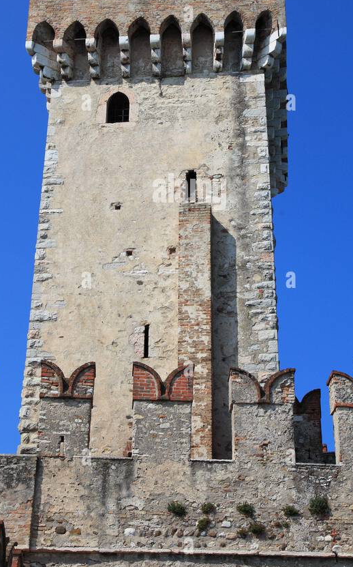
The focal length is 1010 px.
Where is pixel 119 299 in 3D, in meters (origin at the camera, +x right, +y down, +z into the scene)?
(-1.02, 0.29, 18.20)

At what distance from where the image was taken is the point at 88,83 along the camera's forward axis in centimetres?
2060

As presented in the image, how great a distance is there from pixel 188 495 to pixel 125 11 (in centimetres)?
1074

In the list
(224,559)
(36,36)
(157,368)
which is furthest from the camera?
(36,36)

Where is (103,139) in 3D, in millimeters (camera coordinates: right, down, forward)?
(-1439, -2821, 19795)

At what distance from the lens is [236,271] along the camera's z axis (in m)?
18.4

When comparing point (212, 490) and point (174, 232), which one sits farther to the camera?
point (174, 232)

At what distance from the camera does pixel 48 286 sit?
726 inches

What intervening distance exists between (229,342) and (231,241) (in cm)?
197

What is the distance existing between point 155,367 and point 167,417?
288 centimetres

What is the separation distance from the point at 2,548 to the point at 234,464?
11.5 ft

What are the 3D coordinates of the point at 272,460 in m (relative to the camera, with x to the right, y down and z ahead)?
(1.37, 2.50, 14.51)

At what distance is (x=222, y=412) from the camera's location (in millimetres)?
17101

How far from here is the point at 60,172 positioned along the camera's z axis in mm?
19548

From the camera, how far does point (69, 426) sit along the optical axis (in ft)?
48.7

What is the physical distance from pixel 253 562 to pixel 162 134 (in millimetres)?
8888

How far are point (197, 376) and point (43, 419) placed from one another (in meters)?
3.19

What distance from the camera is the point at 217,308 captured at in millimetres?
18096

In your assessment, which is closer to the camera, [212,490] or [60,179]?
[212,490]

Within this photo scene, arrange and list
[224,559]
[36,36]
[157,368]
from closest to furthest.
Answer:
1. [224,559]
2. [157,368]
3. [36,36]

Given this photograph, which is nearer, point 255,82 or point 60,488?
point 60,488

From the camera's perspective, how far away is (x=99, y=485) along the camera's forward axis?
47.4 feet

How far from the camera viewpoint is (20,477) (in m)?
14.6
